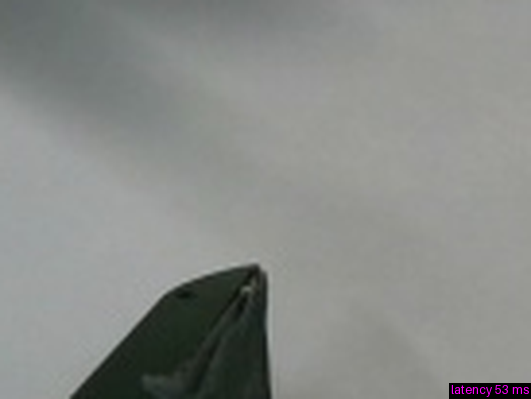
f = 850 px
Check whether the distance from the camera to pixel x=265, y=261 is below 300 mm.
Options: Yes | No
Yes
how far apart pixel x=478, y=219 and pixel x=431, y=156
13 mm
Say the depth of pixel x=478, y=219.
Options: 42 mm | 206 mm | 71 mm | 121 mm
121 mm
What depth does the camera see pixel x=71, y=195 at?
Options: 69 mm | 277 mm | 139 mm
139 mm
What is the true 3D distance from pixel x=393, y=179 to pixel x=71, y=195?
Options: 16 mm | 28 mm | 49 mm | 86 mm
49 mm
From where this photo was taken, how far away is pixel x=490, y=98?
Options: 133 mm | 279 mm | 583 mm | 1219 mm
133 mm
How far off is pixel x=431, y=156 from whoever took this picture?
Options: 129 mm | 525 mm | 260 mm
129 mm
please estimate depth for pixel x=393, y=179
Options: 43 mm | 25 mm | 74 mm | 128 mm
128 mm
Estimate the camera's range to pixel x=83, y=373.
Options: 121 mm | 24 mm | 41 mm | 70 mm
121 mm
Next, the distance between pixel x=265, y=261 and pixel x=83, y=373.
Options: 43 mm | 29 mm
29 mm
